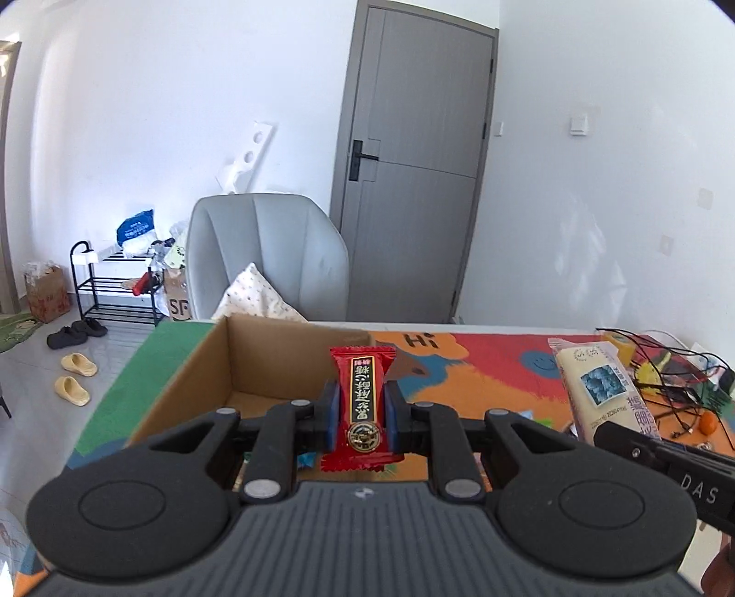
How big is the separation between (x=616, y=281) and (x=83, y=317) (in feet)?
8.798

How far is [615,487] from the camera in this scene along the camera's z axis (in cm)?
4.9

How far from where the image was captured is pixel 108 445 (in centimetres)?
25.1

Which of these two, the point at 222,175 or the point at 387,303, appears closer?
the point at 222,175

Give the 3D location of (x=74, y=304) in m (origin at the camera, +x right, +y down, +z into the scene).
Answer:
(-2.023, -0.019, 1.765)

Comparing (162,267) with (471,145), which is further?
(471,145)

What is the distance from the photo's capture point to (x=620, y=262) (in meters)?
0.876

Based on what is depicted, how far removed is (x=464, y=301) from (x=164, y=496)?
6.976 ft

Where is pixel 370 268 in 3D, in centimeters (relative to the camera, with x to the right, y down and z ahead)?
(4.9, -23.1, 202.0)

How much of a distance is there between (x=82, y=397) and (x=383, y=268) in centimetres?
178.0

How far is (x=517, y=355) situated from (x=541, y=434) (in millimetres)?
503

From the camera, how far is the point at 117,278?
175.1 centimetres

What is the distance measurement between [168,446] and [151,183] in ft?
6.814

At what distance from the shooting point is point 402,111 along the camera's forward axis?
1662 mm

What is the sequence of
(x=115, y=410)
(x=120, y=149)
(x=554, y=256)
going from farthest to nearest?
(x=120, y=149) > (x=554, y=256) > (x=115, y=410)

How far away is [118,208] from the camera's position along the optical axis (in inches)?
64.17

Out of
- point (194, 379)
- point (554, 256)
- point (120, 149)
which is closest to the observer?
point (194, 379)

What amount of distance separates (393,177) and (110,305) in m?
1.966

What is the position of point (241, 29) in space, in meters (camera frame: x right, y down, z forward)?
(-0.669, -1.533, 1.330)

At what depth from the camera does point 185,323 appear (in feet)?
1.622

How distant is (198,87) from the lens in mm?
1439

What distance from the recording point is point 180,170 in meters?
1.615

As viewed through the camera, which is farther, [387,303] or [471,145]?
[387,303]
